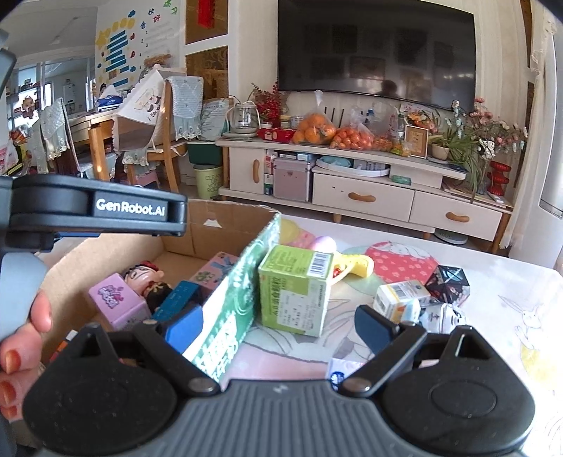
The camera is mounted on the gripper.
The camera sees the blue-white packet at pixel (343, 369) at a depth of twenty-one centimetres.
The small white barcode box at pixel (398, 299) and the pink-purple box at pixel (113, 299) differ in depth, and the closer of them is the pink-purple box.
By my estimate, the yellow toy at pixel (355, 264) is thirty-five centimetres from the camera.
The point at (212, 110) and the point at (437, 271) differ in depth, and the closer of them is the point at (437, 271).
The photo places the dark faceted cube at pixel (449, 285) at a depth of twenty-six centimetres.
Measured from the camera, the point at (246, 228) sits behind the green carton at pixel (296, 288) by ten centimetres.
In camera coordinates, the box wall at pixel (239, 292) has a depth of twenty-three centimetres.
